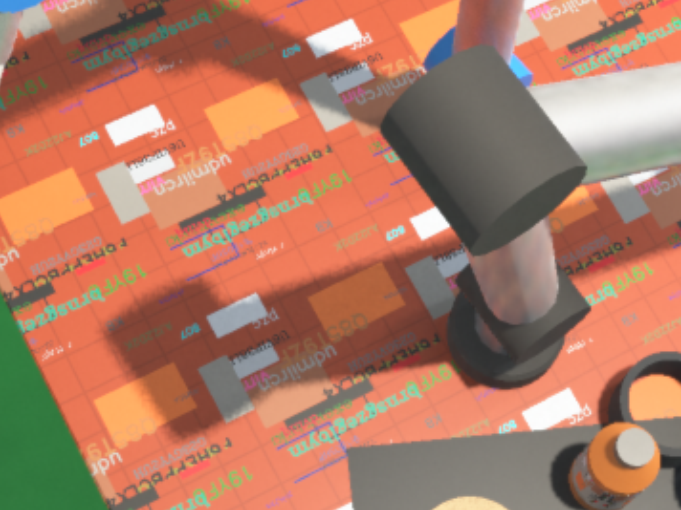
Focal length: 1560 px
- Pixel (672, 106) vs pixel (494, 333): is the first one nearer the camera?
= Yes.
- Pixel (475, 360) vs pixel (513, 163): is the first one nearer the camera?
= No.
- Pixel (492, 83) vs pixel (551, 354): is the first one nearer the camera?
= Yes.
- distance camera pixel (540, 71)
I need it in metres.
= 1.43
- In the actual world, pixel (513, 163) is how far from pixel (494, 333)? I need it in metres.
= 0.47
